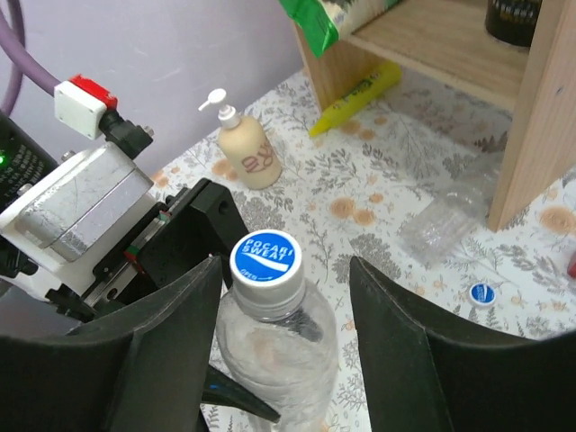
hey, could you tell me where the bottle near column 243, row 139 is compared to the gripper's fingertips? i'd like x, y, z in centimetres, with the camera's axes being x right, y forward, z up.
(-7.0, 41.1, 14.6)
